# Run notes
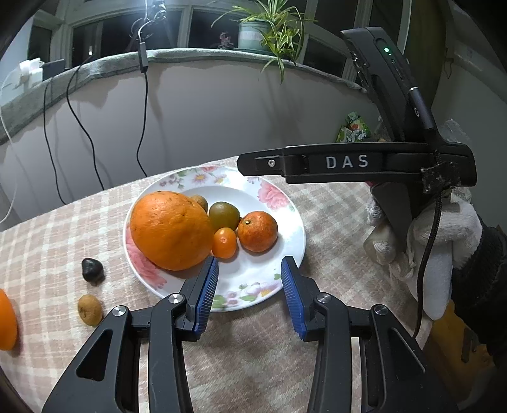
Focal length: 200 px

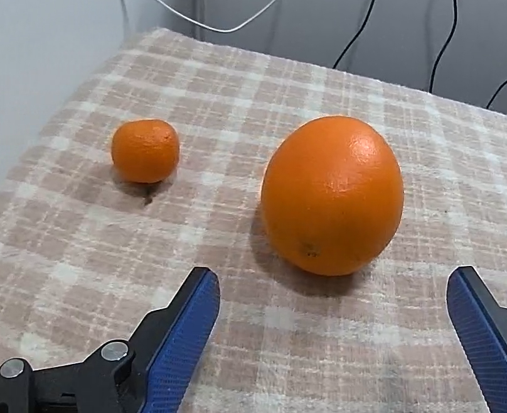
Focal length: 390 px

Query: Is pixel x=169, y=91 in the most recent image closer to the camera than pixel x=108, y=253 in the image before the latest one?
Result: no
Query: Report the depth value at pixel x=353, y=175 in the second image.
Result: 14.7 cm
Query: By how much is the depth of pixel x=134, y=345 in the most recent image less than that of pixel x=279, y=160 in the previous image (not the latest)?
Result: 4.0 cm
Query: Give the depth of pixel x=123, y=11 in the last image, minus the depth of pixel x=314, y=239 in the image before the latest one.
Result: 6.6 cm
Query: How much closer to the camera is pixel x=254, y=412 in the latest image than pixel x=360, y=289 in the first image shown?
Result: 4.6 cm
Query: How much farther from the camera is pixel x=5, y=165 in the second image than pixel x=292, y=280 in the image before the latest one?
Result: 10.0 cm
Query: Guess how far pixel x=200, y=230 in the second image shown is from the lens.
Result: 19.2 cm
